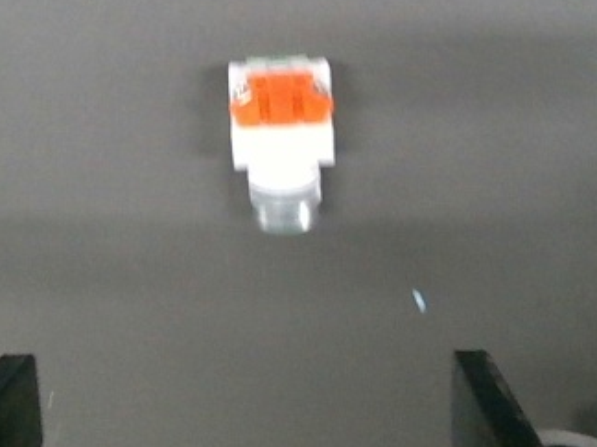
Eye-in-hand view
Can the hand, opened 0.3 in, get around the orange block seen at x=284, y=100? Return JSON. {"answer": false}
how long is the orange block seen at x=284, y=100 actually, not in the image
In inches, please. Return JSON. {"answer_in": 1.2}
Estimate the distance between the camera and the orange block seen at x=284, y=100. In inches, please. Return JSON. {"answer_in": 9.9}
